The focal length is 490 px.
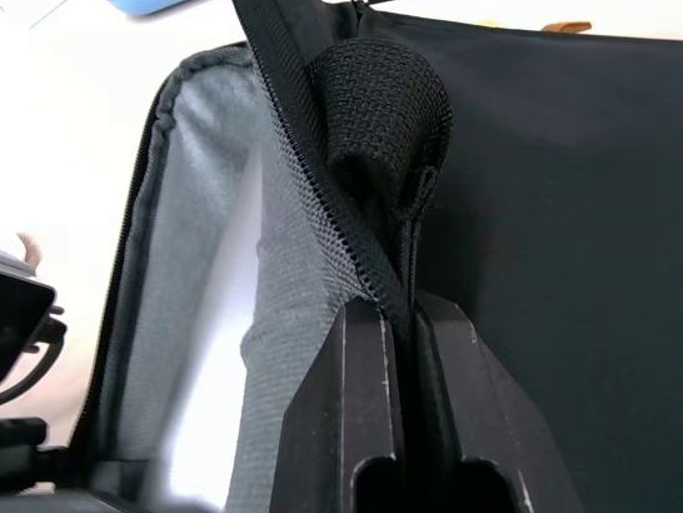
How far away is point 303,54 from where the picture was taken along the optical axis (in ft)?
0.354

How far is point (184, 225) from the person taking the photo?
21.6 cm

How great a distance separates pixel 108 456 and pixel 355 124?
0.175 m

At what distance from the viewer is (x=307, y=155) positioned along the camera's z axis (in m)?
0.090

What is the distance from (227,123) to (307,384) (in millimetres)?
178

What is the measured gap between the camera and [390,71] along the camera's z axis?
0.098m

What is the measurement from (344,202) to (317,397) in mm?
37

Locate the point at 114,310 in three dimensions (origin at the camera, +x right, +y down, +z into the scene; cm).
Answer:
(-10.0, 2.4, 21.4)

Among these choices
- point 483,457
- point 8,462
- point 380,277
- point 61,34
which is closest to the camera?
point 483,457

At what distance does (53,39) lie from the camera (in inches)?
18.21

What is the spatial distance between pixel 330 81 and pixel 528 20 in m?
0.236

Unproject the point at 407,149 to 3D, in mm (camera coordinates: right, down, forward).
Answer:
(12, -20, 93)

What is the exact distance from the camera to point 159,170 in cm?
22.7

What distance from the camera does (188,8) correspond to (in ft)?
1.360

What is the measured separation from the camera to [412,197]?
0.096m

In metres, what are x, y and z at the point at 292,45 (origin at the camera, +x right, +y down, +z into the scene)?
(-0.011, -0.046, 0.108)

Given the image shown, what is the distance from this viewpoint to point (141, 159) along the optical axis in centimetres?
23.2

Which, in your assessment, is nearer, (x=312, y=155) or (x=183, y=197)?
(x=312, y=155)

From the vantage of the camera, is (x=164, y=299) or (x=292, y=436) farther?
(x=164, y=299)

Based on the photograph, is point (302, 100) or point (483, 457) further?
point (302, 100)

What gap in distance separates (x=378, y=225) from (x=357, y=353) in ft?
0.099

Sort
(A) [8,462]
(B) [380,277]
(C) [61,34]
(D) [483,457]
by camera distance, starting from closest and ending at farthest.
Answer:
(D) [483,457] < (B) [380,277] < (A) [8,462] < (C) [61,34]
